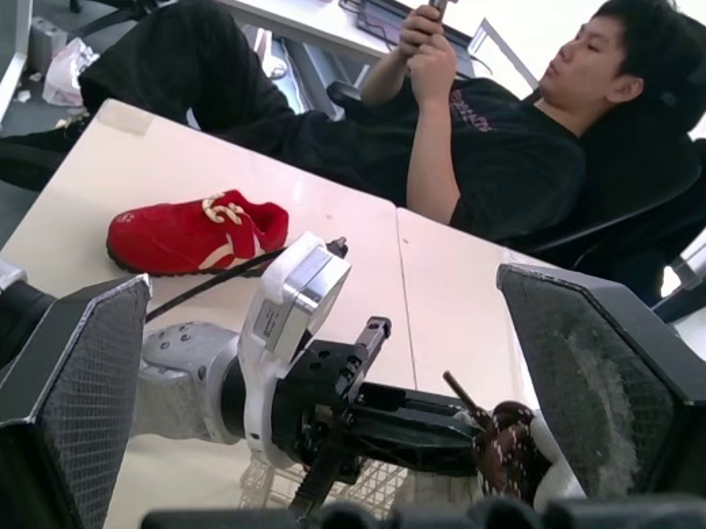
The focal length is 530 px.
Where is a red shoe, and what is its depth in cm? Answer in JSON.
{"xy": [208, 235], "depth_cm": 48.1}
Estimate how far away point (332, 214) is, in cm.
65.1
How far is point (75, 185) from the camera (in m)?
0.529
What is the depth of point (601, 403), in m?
0.073
